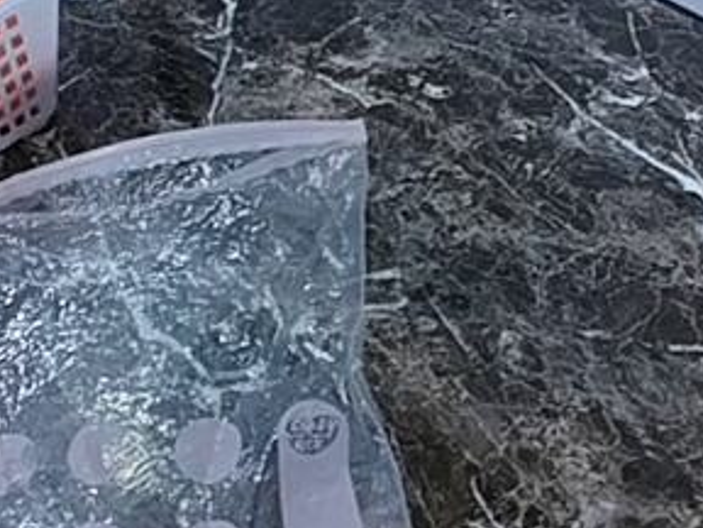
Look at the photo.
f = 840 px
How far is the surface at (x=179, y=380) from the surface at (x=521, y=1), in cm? 32 centimeters.
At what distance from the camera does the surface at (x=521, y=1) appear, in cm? 50 centimeters.
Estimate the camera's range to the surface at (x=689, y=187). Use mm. 399 millimeters.
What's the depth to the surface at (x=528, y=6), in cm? 50 centimeters.
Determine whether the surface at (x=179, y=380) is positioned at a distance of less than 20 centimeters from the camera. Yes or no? No.
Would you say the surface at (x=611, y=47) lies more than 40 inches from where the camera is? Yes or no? No.
